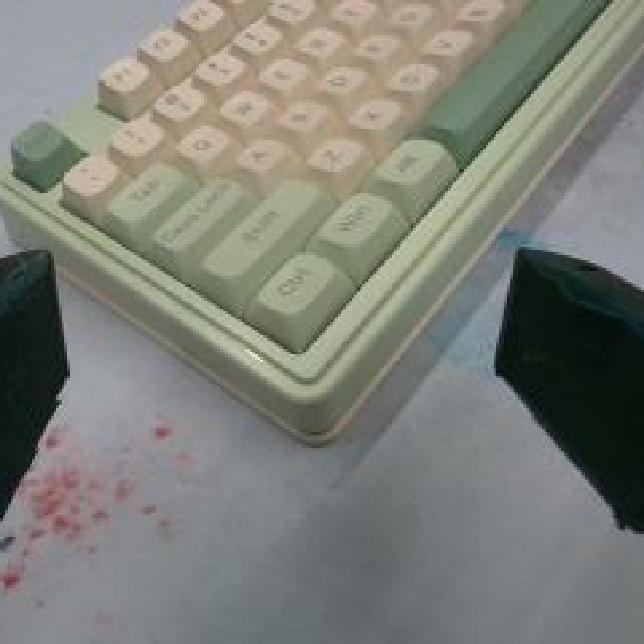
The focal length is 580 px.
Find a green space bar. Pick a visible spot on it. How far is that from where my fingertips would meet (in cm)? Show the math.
Where the fingertips would meet: at (278, 297), depth ≈ 10.8 cm
Green space bar: at (484, 100), depth ≈ 16.0 cm
Forward = object depth − fingertip depth = 16.0 − 10.8 = 5.2 cm
Right of the fingertips ≈ 5.9 cm
Down from the fingertips ≈ -5.7 cm
Total distance = √(forward² + right² + down²) = √(5.2² + 5.9² + (-5.7)²) = 9.7 cm
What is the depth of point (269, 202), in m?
0.154
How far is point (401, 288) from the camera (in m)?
0.140
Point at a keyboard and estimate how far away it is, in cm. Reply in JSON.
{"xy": [296, 159], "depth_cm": 16.5}
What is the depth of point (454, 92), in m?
0.165
